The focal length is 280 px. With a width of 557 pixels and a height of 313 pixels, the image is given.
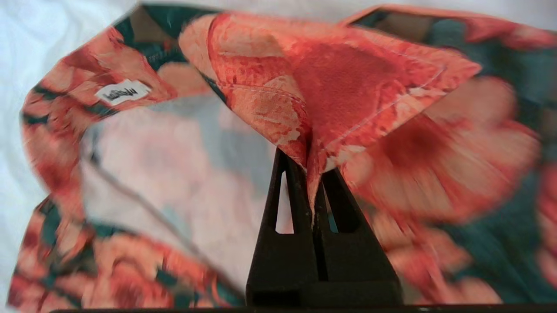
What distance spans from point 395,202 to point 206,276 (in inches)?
7.04

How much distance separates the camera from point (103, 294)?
0.31 m

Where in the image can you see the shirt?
[339,95]

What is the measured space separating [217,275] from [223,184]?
0.09m

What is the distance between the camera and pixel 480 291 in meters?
0.17

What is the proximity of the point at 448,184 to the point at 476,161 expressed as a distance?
0.02 meters

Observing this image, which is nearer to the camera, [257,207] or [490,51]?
[490,51]

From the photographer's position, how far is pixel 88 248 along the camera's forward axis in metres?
0.29

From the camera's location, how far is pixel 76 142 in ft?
0.83

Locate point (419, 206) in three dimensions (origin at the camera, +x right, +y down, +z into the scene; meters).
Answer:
(0.091, 0.032, 0.180)

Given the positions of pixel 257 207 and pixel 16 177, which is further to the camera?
pixel 16 177

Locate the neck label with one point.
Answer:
[122, 92]

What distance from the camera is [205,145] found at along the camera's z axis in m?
0.22

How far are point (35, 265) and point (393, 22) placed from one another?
44.9 cm

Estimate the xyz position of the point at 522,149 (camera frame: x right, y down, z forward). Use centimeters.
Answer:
(13.6, -0.4, 15.3)

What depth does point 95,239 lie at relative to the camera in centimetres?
28.6

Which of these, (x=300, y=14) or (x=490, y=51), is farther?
(x=300, y=14)

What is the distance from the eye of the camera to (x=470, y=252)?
0.572ft

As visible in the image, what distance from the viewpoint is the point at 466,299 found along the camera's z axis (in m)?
0.18
